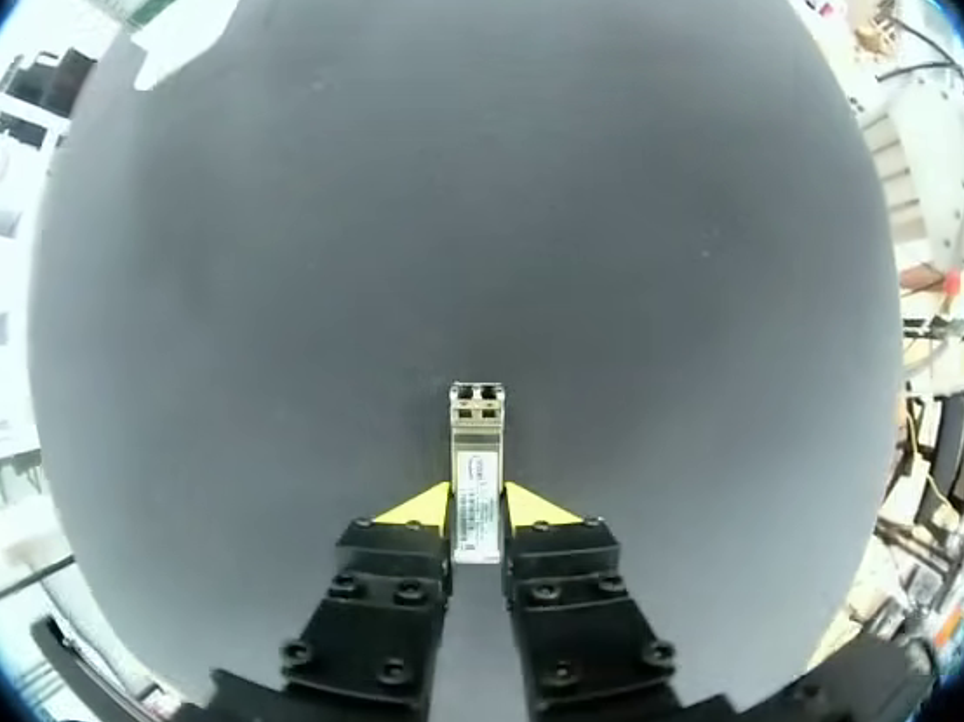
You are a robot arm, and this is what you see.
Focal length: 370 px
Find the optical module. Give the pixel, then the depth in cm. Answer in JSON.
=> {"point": [475, 442], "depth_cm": 9.8}
